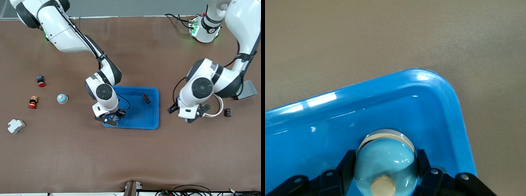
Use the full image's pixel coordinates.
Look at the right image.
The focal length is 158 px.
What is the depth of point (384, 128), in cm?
16.0
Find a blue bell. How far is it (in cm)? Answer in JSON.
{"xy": [385, 157], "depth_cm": 12.5}
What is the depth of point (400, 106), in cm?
15.7
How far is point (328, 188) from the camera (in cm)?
9.0
